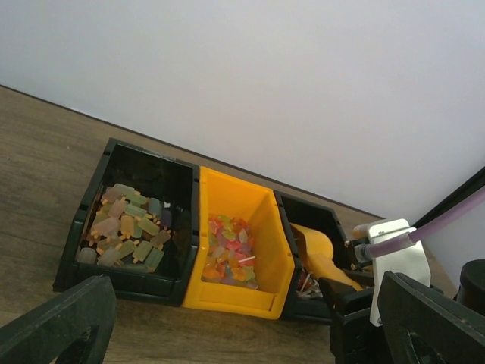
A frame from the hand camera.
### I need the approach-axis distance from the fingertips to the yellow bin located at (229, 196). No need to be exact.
315 mm

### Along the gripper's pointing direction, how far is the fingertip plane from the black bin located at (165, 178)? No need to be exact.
302 mm

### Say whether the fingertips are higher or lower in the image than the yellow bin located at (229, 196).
Lower

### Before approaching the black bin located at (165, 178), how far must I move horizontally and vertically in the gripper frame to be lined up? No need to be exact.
Left: 111 mm, down: 92 mm

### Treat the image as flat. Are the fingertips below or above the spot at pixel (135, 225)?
Below

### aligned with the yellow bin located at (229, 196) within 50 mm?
No

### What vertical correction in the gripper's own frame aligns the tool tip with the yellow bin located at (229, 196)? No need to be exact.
Down: 127 mm

